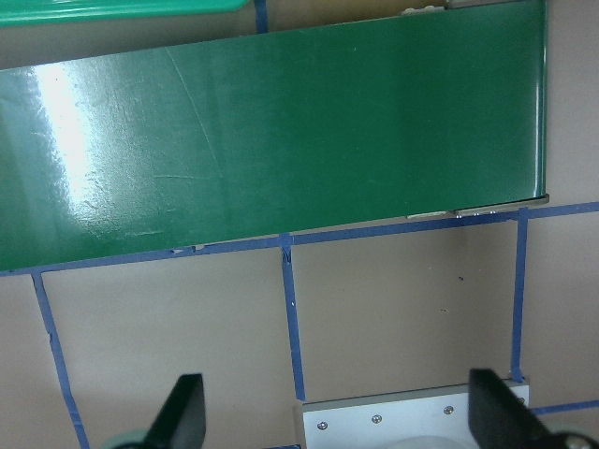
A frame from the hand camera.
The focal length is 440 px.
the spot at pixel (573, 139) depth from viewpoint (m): 0.411
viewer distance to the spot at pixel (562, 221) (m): 0.433
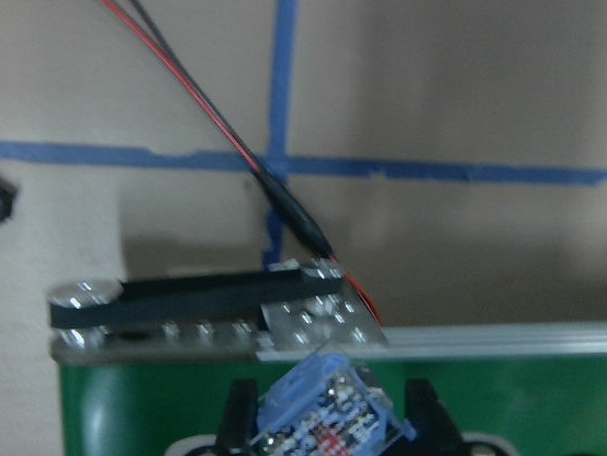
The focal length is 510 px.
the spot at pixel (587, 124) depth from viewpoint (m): 0.287
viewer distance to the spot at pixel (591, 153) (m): 0.291
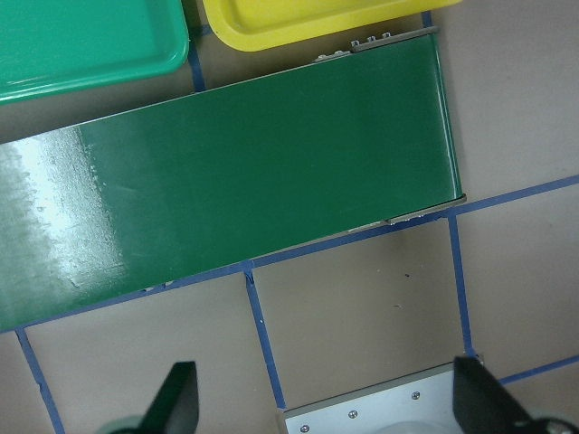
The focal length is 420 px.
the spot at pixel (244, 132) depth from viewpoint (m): 0.356
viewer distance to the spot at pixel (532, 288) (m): 0.509
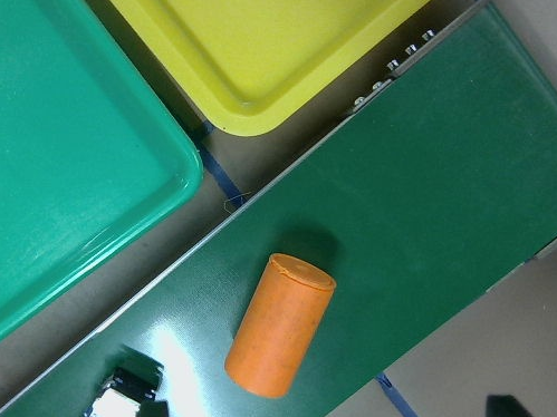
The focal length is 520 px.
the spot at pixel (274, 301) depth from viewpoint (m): 0.323
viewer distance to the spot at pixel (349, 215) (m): 0.340
